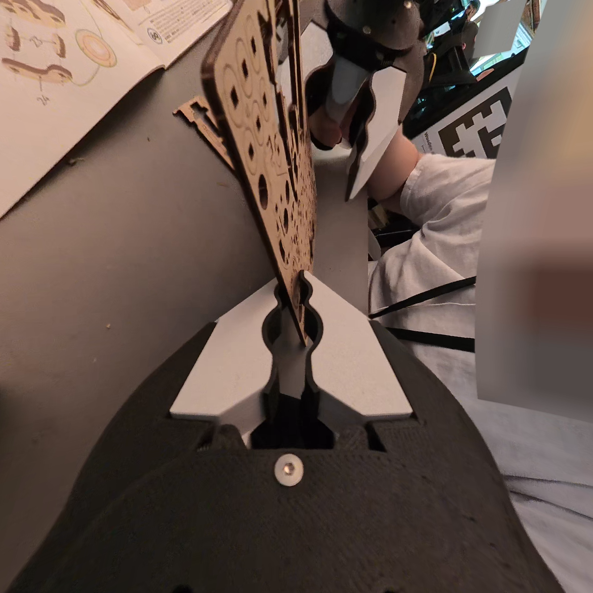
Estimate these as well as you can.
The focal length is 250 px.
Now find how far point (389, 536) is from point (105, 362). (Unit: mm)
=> About 115 millimeters
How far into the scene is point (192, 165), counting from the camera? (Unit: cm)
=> About 16.2 centimeters
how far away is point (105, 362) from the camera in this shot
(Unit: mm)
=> About 104 millimeters
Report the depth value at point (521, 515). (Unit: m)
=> About 0.223 meters
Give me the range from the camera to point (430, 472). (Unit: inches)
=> About 2.1 inches
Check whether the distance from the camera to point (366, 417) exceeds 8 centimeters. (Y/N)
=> N
